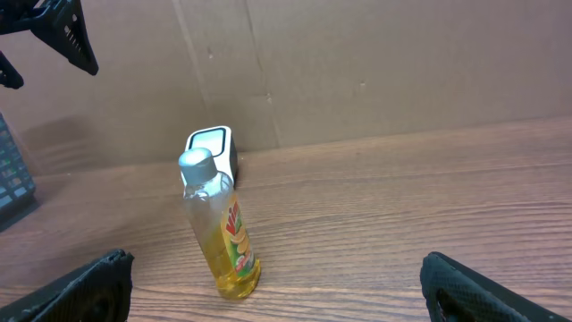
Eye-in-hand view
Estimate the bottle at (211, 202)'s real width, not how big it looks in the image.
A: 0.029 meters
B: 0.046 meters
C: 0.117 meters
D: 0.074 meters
B
